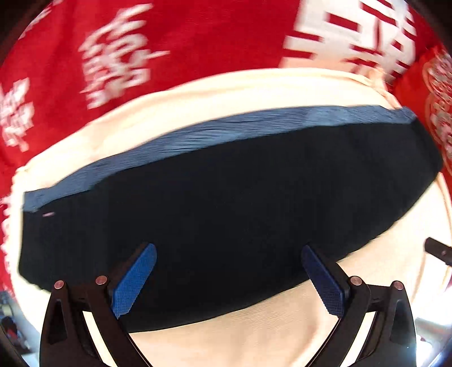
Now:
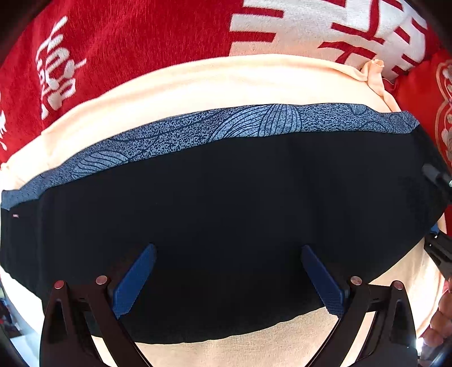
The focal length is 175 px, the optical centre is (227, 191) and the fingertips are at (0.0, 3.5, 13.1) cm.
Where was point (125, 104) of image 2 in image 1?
[195, 99]
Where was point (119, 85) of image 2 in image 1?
[192, 81]
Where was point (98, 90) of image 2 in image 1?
[171, 83]
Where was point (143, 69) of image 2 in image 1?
[216, 69]
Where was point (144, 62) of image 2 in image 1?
[218, 63]
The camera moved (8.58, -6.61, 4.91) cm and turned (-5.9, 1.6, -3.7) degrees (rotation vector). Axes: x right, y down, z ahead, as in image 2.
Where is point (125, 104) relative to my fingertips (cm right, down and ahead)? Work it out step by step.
Same point in image 1: (195, 99)
Lens distortion: too large to triangulate
Depth: about 16.1 cm
Right of the camera: about -12.0 cm
Down from the camera: about -10.2 cm
Offset = (right, down, depth) - fingertips = (-12.0, -10.2, 16.1) - (0.0, 3.5, 13.1) = (-12.0, -13.7, 3.0) cm
Between the fingers? no
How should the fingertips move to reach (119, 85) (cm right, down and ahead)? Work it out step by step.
Same point in image 1: (192, 81)
Lens distortion: too large to triangulate
Depth: about 15.4 cm
Right of the camera: about -13.2 cm
Down from the camera: about -12.9 cm
Offset = (right, down, depth) - fingertips = (-13.2, -12.9, 15.4) - (0.0, 3.5, 13.1) = (-13.2, -16.4, 2.3) cm
Between the fingers? no
